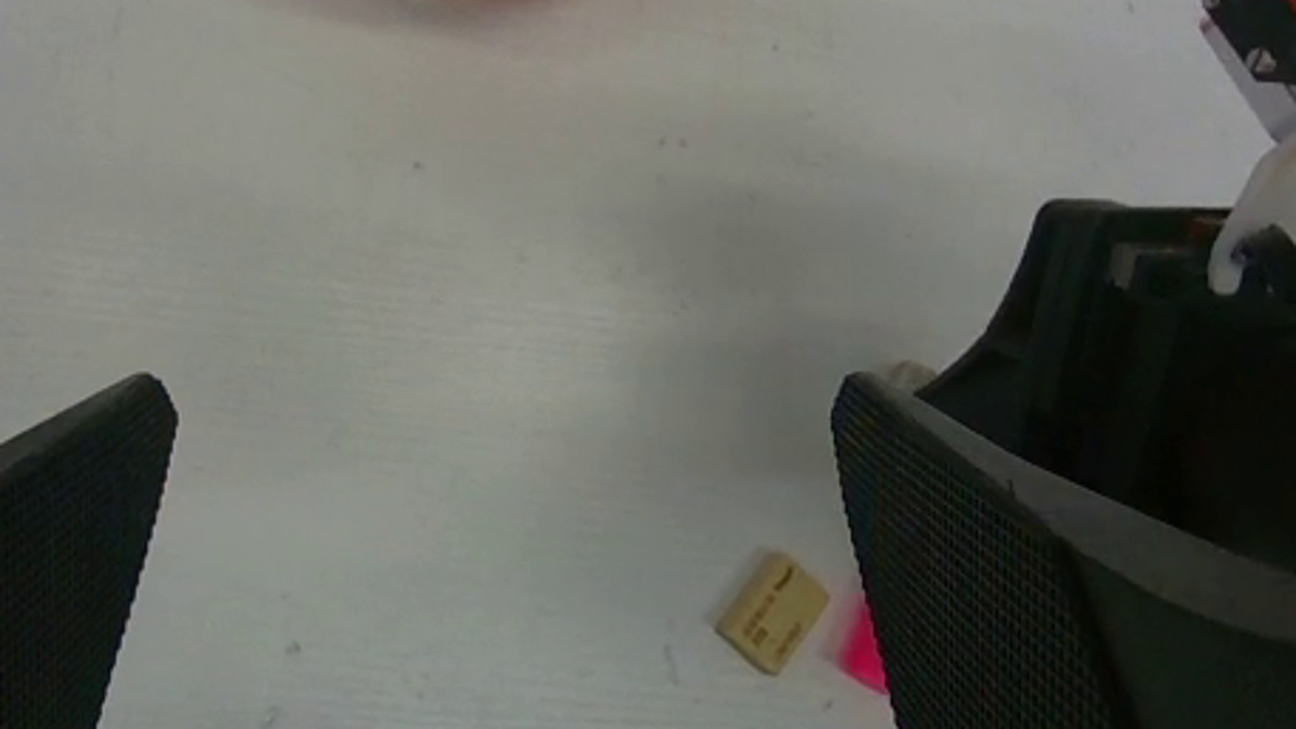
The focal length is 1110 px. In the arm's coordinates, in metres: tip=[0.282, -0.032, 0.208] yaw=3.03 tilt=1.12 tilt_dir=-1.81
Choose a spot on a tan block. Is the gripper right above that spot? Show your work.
Tan block: at (775, 614)
Going straight down, the gripper lands at: (353, 505)
Gap right in the picture ≈ 0.136 m
Gap up in the picture ≈ -0.033 m
Picture right, in the arm's axes = (cos(yaw), sin(yaw)) = (cos(3.03), sin(3.03)) = (-0.994, 0.111)
Picture up, in the arm's axes = (-sin(yaw), cos(yaw)) = (-0.111, -0.994)
Move = gap right × picture right + gap up × picture up = 0.136 × (-0.994, 0.111) + (-0.033) × (-0.111, -0.994) = (-0.132, 0.048) m
New position = tip + move = (0.282, -0.032) + (-0.132, 0.048) = (0.150, 0.016) m
Distance to move = √((-0.132)² + 0.048²) = 0.140 m
Lined up (within 0.02 m)? 0.140 ≥ 0.02, so no
